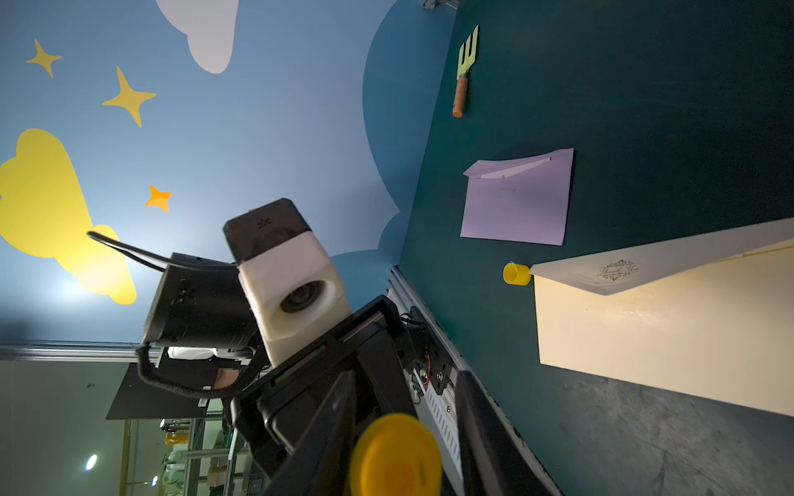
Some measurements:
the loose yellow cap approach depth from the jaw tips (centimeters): 24.5
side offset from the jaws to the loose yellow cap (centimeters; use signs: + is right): 14.9
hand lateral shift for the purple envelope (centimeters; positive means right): 16.4
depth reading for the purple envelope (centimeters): 40.4
